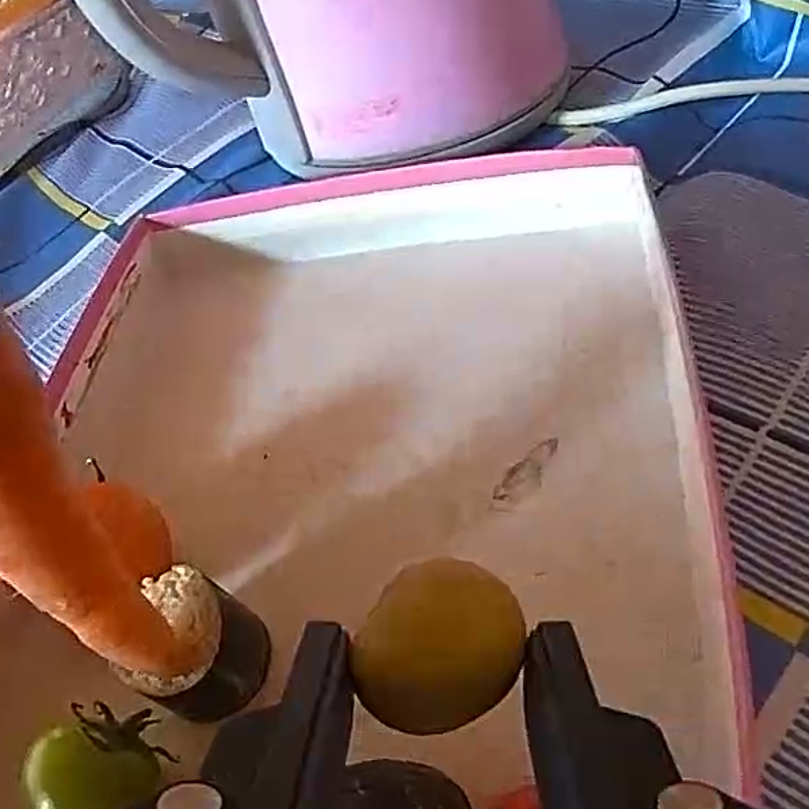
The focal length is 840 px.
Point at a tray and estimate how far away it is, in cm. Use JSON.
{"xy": [632, 319], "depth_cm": 24.4}
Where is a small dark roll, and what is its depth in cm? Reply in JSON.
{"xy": [205, 651], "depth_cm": 17.2}
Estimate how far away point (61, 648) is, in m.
0.203
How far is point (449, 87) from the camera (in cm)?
29.5
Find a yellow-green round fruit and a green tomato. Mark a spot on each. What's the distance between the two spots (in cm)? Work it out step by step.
Yellow-green round fruit: at (439, 647), depth ≈ 11.0 cm
Green tomato: at (83, 775), depth ≈ 15.1 cm
Difference in the image plane ≈ 8.6 cm
Depth difference = 15.1 − 11.0 = 4.1 cm
Total distance = √(difference in the image plane² + depth difference²) = √(8.6² + 4.1²) = 9.5 cm
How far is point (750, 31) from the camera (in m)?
0.359
